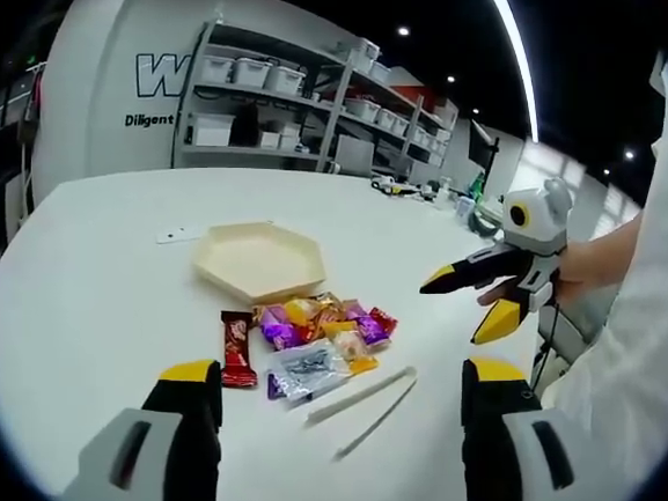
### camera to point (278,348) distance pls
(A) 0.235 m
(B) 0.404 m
A

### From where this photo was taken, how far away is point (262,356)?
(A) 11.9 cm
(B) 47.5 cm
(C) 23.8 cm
C

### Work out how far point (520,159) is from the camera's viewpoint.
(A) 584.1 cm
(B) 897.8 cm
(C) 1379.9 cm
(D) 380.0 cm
D

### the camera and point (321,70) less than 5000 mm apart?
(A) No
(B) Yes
B

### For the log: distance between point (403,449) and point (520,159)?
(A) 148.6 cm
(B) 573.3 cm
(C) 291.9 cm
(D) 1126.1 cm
B

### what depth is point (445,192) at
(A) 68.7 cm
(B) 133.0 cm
B

